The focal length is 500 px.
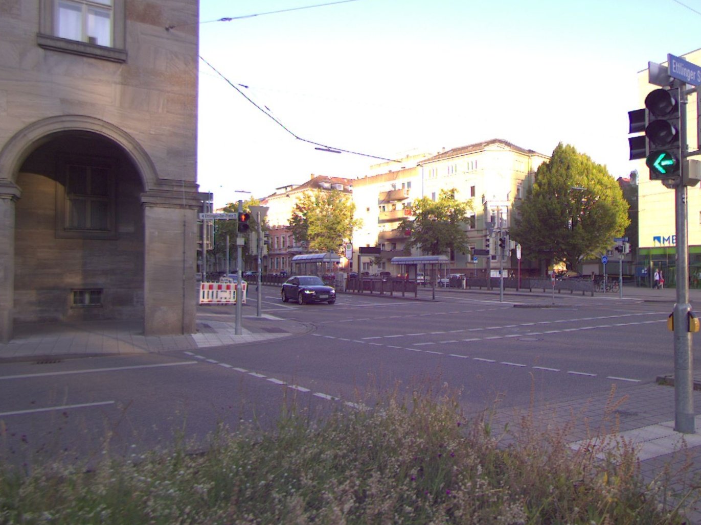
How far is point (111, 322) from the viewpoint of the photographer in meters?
14.5

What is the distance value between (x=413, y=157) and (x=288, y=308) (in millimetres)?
54174

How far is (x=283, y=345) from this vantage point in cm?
1156

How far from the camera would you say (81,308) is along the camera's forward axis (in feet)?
51.2

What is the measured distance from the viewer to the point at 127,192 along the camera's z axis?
16146 millimetres

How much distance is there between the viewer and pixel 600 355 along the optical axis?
901cm

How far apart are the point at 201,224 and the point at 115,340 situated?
722 inches

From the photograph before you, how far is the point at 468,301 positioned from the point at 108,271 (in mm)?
15202

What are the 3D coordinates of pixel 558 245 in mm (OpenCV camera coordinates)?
(24311, -1916, 56663)

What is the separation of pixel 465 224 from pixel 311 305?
42.9m

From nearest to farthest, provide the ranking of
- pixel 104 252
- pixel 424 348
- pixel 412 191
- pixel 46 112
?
pixel 424 348 → pixel 46 112 → pixel 104 252 → pixel 412 191

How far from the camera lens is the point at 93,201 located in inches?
630

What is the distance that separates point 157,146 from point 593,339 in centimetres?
1156

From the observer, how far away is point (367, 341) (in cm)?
1183

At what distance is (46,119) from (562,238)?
48.9 meters

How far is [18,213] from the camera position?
49.3ft

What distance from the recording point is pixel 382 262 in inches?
2972

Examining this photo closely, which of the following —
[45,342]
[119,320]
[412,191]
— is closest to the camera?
[45,342]

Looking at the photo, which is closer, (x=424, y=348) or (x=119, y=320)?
(x=424, y=348)

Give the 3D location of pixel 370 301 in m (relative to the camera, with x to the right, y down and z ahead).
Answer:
(1.09, 1.89, 25.78)

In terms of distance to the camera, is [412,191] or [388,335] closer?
[388,335]

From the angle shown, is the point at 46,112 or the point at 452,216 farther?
the point at 452,216

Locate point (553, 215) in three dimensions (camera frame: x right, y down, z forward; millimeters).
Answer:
(21316, -4782, 50975)
